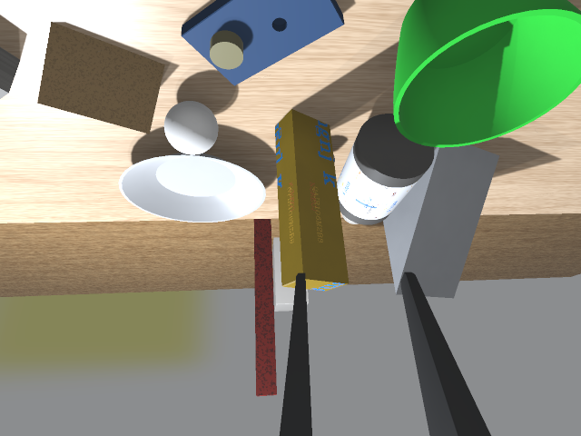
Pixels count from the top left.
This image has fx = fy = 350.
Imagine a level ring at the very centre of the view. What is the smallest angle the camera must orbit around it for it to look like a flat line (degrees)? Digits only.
24
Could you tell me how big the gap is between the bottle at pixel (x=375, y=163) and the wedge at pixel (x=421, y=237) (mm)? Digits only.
4
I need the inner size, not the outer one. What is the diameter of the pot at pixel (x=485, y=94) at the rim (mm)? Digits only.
101
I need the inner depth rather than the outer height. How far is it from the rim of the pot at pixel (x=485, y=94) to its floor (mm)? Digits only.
60
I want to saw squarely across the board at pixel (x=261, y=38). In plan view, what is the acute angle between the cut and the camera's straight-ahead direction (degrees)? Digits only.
32
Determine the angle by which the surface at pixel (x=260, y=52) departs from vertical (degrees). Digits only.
90
